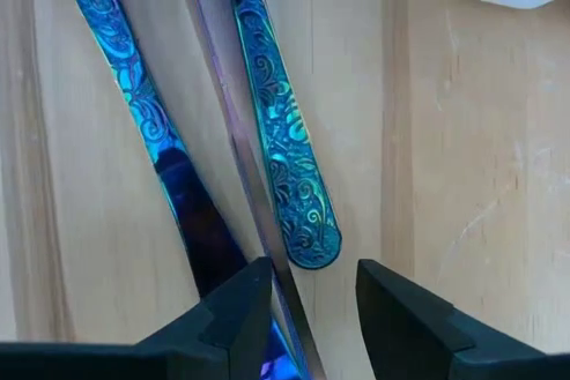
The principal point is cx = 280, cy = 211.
**Determine the vector, in mm, from the camera's origin to the patterned handle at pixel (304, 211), with components along x right, y up, z backward.**
(7, 0, -116)

